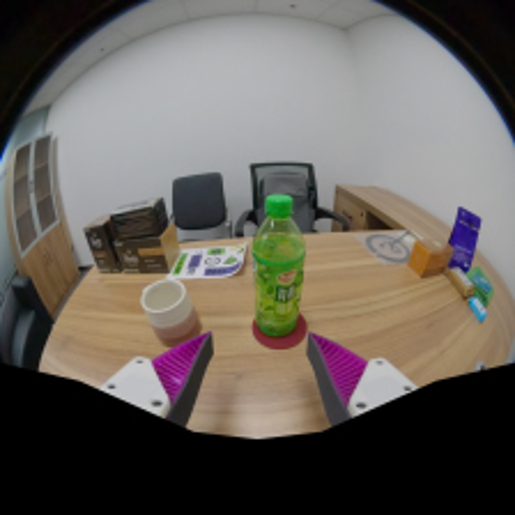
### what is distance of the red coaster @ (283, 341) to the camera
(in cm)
Approximately 28.3 centimetres

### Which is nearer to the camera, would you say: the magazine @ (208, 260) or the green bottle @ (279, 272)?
The green bottle

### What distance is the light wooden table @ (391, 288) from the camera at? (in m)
Approximately 0.363 metres

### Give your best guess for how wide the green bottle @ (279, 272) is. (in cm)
Approximately 5.5 centimetres

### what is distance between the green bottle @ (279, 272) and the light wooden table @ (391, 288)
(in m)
Approximately 0.307 metres

